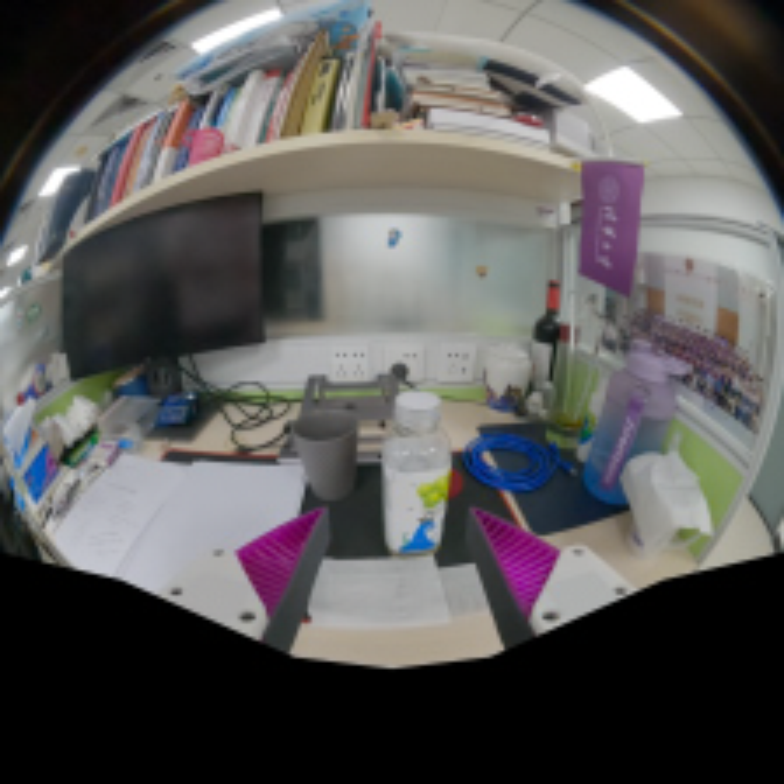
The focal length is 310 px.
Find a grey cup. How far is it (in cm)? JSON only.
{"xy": [323, 442], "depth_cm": 33.4}
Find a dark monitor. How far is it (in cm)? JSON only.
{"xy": [166, 285], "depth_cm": 46.4}
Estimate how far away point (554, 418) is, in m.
0.505
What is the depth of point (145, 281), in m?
0.439
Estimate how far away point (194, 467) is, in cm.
42.5
